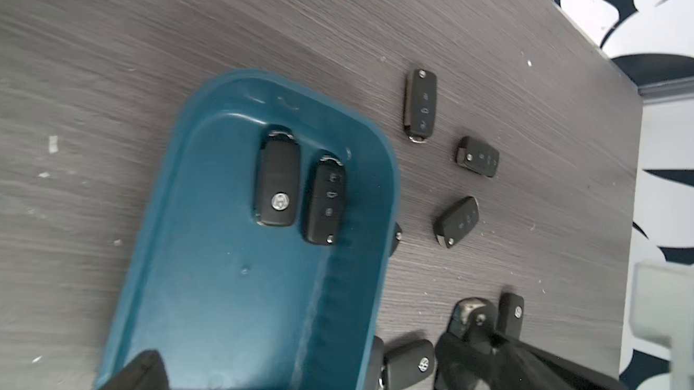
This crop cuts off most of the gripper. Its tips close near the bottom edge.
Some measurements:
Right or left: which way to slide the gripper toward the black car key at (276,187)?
left
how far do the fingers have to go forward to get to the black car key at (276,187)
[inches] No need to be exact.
7 inches
